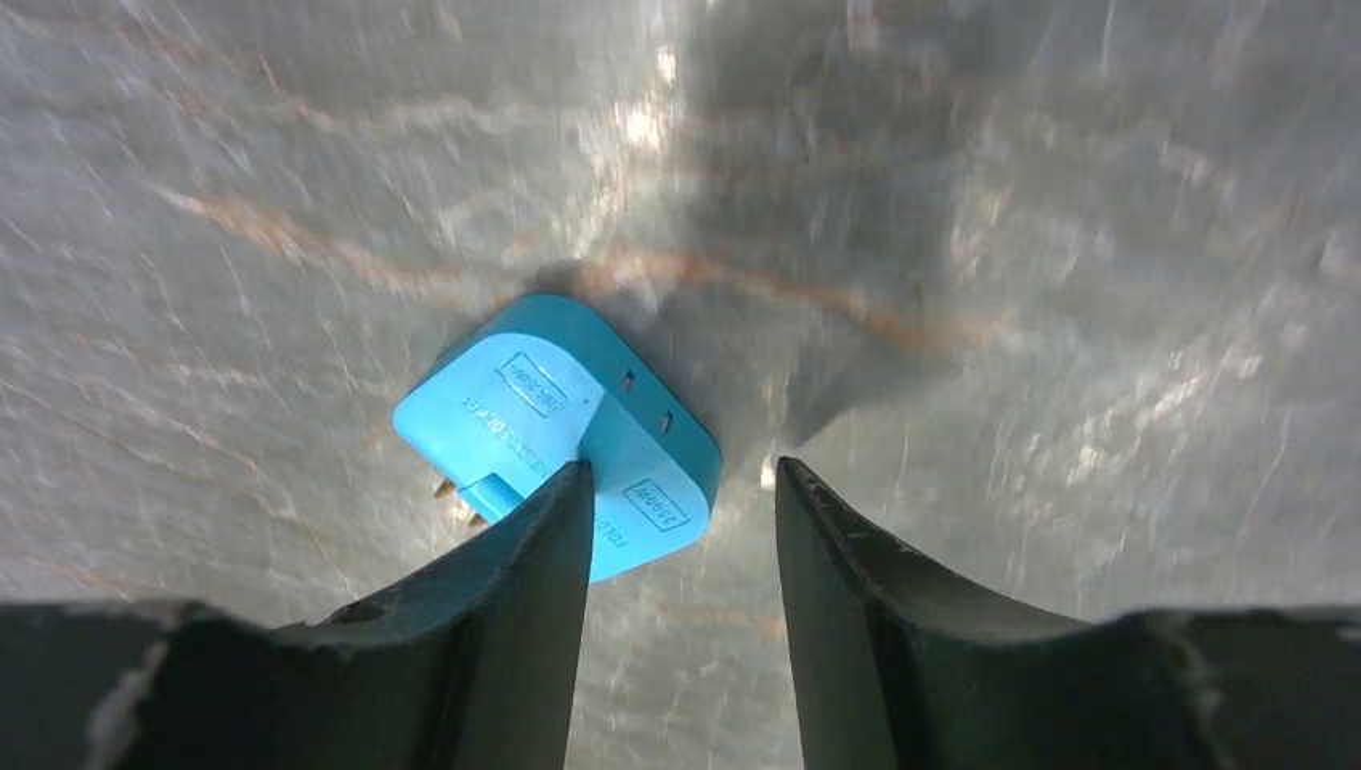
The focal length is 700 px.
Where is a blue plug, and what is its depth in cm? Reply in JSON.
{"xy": [541, 397], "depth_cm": 13.8}
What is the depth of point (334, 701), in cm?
4.6
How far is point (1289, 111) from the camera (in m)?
0.098
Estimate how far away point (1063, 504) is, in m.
0.147
